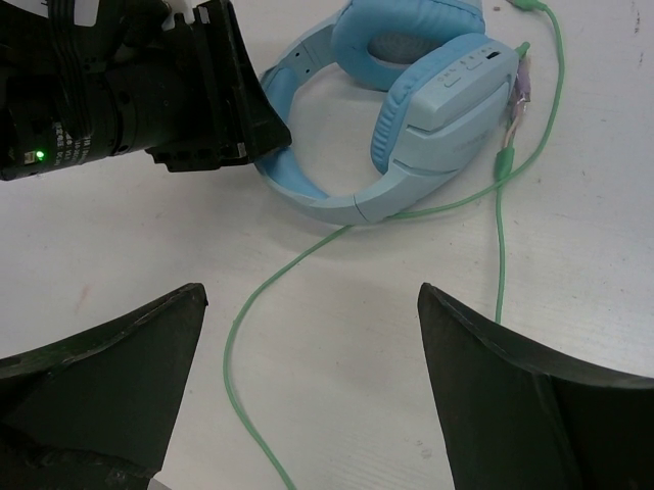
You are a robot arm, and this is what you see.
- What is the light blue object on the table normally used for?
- It is normally used for listening to audio.
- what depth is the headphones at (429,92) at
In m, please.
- 0.245 m
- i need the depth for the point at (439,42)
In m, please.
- 0.295 m
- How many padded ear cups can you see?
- I can see two padded ear cups.
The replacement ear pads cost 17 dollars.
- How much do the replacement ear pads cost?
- 17 dollars.
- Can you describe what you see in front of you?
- I see a pair of light blue over-ear headphones lying on a white surface, with a thin green cable running across it. A black robotic device with a small green light reaches in from the upper left and touches the headband. My two dark gripper fingers show at the bottom of the view.
